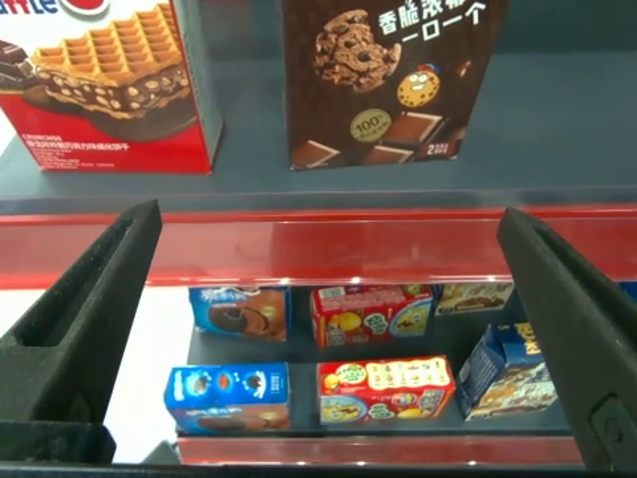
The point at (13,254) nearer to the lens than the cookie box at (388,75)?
No.
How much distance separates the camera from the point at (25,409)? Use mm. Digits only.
63
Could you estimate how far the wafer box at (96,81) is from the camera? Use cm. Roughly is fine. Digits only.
18
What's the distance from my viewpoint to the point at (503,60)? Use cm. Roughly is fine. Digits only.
28
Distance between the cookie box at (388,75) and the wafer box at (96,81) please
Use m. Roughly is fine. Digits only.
0.12
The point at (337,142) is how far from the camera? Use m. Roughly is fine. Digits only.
0.20
